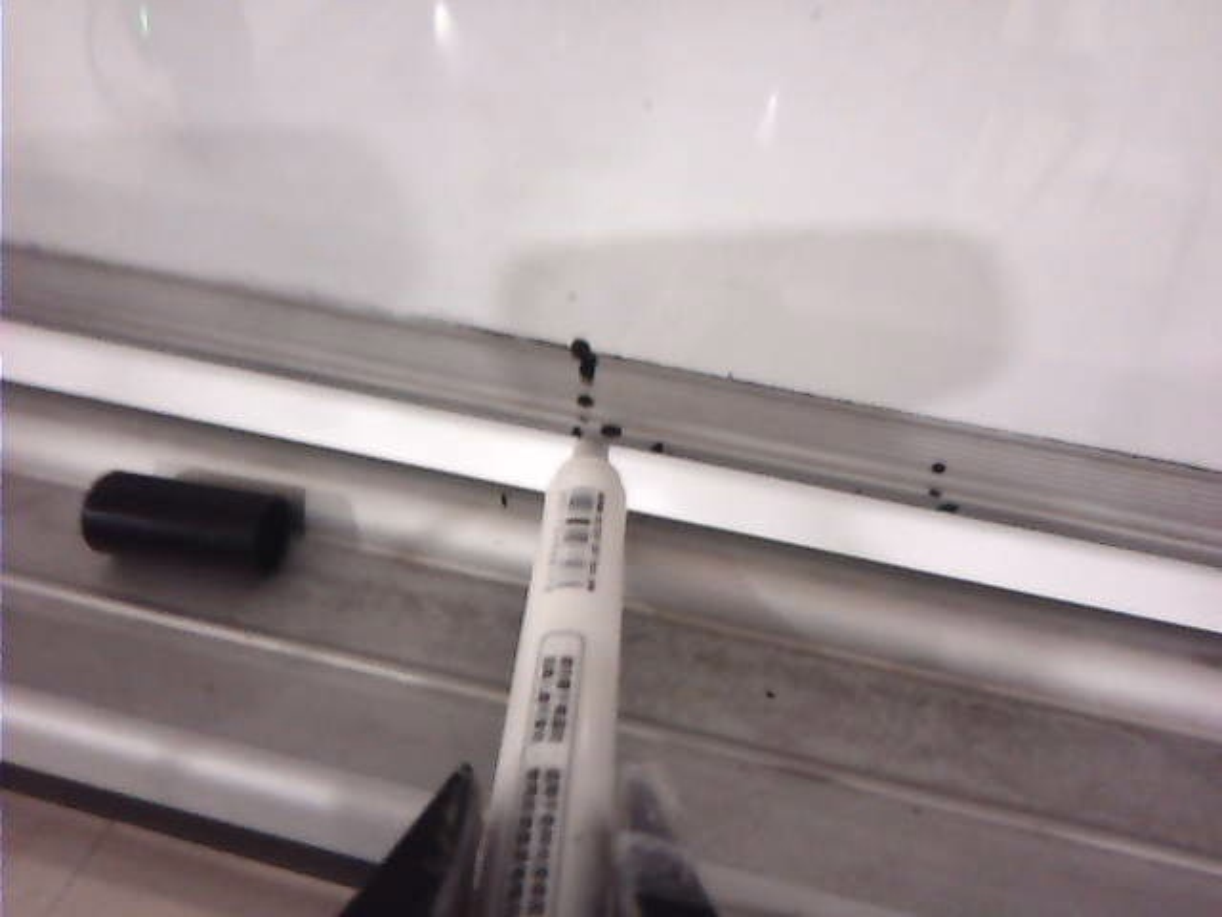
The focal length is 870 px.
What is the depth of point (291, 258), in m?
0.154
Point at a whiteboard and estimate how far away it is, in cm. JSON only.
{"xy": [764, 155], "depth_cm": 12.4}
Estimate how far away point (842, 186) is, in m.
0.125
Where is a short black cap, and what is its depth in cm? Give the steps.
Location: (188, 522)
Endpoints: (186, 566), (198, 479)
Apparent size = sqrt((198 - 186)^2 + (566 - 479)^2) = 88 px
Real size: about 1.6 cm
Distance = focal length * real size / apparent size = 870 * 1.6 / 88 = 15.8 cm
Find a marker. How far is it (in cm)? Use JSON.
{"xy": [569, 652], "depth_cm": 12.1}
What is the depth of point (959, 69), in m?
0.112
